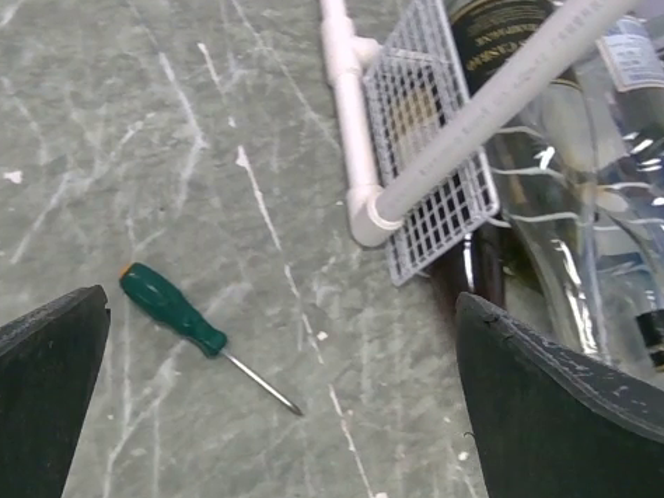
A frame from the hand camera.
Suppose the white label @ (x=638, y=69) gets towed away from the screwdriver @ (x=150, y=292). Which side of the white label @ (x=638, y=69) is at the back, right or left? Left.
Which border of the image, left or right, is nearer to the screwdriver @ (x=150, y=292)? Left.
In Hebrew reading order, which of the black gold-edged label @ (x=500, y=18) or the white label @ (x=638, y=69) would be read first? The white label.
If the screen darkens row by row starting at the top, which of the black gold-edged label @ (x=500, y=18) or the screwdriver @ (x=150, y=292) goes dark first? The black gold-edged label.
